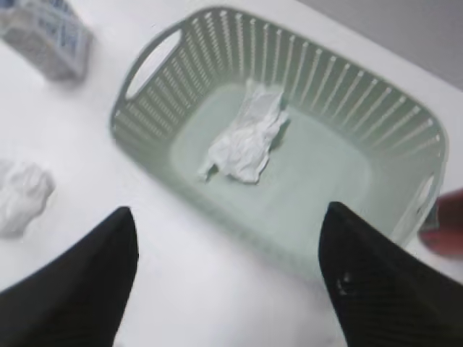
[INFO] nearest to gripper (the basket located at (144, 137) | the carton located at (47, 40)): the basket
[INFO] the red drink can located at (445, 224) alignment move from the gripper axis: right by 0.149 meters / down by 0.068 meters
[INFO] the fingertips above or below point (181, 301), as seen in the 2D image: above
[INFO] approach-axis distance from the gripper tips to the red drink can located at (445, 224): 0.101 meters
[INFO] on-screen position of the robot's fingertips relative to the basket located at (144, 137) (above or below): below
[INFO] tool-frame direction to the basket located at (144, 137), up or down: down
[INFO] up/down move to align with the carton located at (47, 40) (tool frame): up by 0.041 meters
